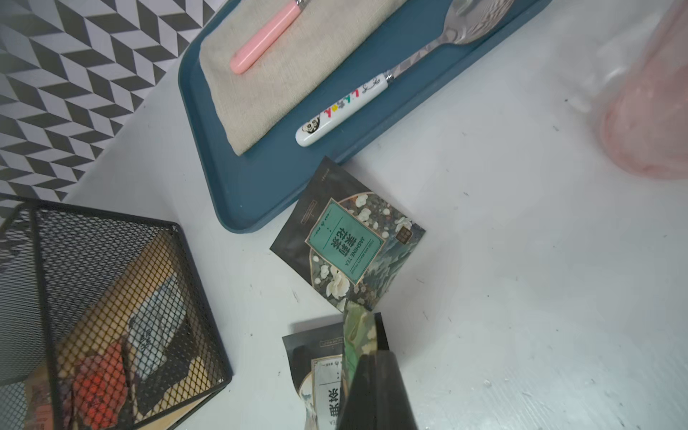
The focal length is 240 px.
> Check whether the camera can see a teal tea bag. Reply YES or NO.
YES
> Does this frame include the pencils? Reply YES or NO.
NO
